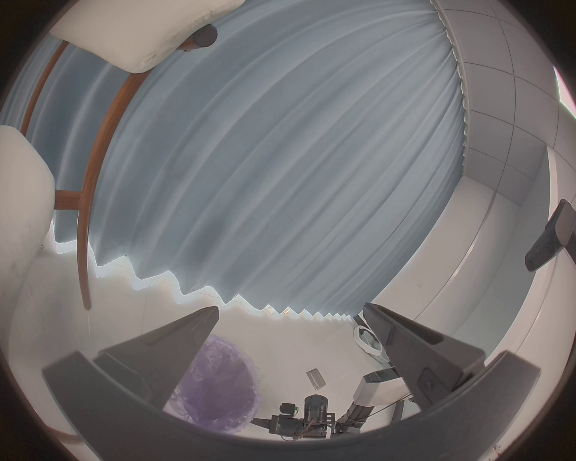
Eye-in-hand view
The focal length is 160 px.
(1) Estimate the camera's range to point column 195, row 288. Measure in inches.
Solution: ~24.3 in
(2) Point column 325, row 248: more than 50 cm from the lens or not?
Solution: Yep
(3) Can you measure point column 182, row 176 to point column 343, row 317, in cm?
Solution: ~200.4 cm
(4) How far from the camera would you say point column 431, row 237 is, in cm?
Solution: ~151.7 cm
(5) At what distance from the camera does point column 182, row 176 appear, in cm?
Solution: ~38.3 cm
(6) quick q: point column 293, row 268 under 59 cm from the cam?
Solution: Nope
